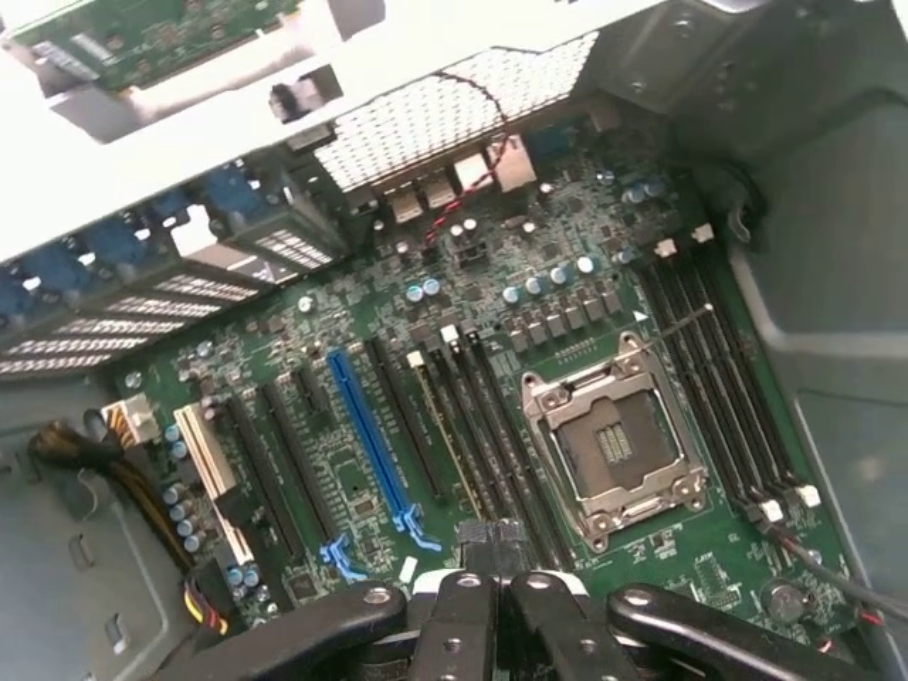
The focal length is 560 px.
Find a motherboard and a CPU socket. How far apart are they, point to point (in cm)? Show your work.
Motherboard: at (541, 358), depth ≈ 29.4 cm
CPU socket: at (610, 429), depth ≈ 29.3 cm
Difference in the image plane ≈ 5.2 cm
Depth difference = 29.4 - 29.3 = 0.1 cm
Distance = √(difference in the image plane² + depth difference²) = √(5.2² + 0.1²) = 5.2 cm
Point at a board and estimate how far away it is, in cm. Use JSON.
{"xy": [704, 552], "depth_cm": 29.6}
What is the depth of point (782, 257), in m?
0.256
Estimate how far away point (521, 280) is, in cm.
29.3
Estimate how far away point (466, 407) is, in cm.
29.0
